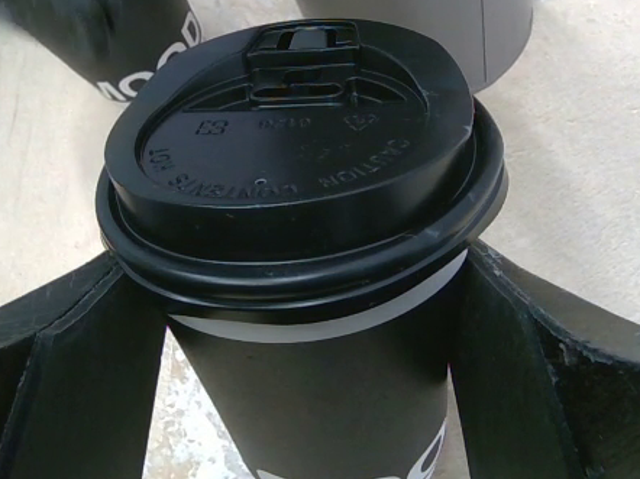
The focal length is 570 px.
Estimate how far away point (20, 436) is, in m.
0.07
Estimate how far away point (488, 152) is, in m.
0.11
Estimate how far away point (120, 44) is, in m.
0.26
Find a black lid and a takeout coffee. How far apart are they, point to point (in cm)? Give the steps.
Black lid: pixel (293, 143), depth: about 10.8 cm
Takeout coffee: pixel (314, 418), depth: about 11.8 cm
Difference across the image: about 5.7 cm
Depth difference = 11.8 - 10.8 = 1.0 cm
Total distance = sqrt(difference across the image^2 + depth difference^2) = sqrt(5.7^2 + 1.0^2) = 5.8 cm
